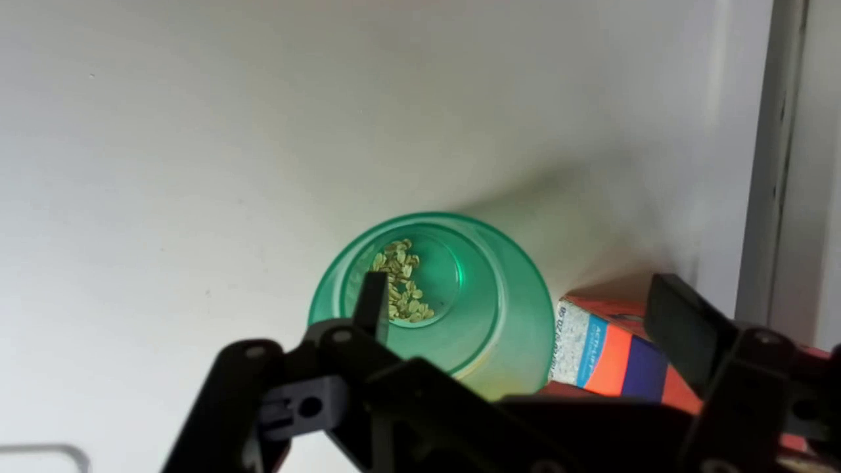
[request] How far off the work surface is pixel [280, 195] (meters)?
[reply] 0.00 metres.
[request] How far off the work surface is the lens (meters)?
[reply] 0.30 metres.
